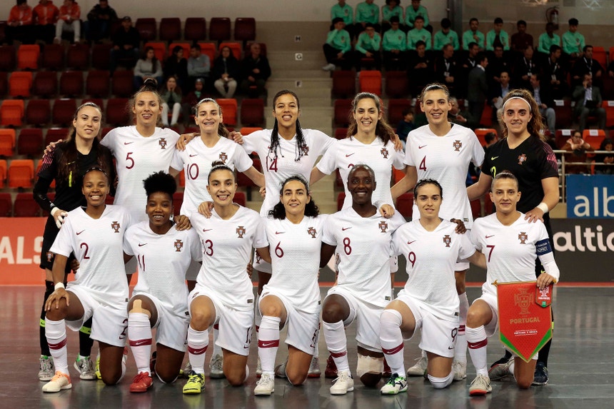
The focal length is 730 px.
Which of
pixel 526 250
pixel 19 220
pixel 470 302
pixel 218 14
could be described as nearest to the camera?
pixel 526 250

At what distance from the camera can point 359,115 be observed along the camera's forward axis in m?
6.09

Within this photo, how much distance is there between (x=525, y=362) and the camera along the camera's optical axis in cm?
550

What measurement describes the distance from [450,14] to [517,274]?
45.2 ft

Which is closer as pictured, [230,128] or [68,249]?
[68,249]

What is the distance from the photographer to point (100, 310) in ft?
18.4

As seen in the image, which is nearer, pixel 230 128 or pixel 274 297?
pixel 274 297

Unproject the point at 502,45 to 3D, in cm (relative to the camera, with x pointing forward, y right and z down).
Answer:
(1680, 453, -368)

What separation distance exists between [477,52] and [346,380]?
1222 centimetres

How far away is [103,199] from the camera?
575cm

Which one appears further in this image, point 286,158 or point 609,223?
point 609,223

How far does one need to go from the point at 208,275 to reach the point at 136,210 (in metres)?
0.96

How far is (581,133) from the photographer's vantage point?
50.7 feet

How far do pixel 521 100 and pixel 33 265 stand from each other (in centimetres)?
842

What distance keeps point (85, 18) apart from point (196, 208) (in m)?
13.5

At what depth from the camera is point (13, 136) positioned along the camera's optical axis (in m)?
14.7

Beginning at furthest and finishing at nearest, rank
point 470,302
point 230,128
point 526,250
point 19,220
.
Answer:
point 230,128 → point 19,220 → point 470,302 → point 526,250

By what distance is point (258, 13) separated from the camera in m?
18.3

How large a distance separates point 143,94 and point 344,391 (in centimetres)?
297

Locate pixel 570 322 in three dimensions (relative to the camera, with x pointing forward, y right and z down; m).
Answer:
(8.34, 3.03, 1.35)

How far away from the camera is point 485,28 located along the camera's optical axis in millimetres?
17828

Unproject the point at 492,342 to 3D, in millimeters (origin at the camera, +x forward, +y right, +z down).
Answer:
(7367, 1887, 1398)

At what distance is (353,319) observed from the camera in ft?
18.5
